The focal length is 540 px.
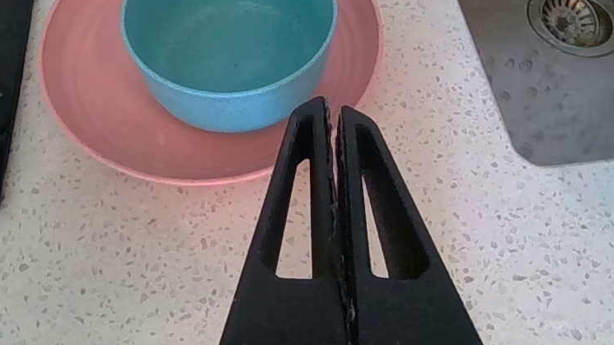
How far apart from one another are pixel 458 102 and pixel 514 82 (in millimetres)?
327

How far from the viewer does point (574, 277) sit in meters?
0.28

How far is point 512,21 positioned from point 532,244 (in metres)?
0.45

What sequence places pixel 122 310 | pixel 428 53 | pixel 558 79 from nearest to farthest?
1. pixel 122 310
2. pixel 428 53
3. pixel 558 79

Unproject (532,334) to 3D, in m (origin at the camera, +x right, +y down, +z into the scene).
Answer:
(0.108, 0.077, 0.266)

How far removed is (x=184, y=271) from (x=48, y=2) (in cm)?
21.7

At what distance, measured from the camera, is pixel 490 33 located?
0.64 m

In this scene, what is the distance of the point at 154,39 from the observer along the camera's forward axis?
0.994ft

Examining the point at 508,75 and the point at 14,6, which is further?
the point at 508,75

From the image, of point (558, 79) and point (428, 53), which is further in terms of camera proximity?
point (558, 79)

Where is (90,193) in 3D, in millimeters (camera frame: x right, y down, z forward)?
(-123, 12, 297)

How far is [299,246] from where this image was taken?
0.912 feet

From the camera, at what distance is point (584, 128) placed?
1.930 ft

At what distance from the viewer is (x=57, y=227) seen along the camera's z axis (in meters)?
0.29

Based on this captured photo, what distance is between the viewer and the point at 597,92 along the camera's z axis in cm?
61.0

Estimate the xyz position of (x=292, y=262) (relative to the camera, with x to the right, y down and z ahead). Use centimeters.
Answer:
(-0.8, 4.5, 27.4)

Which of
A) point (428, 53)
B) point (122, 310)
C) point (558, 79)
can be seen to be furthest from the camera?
point (558, 79)

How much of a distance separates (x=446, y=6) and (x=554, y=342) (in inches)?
8.60

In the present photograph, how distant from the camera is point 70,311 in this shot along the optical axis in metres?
0.27

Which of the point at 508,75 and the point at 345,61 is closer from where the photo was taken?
the point at 345,61

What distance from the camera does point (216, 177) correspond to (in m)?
0.28

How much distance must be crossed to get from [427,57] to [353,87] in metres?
0.07

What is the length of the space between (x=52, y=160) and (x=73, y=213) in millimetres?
39
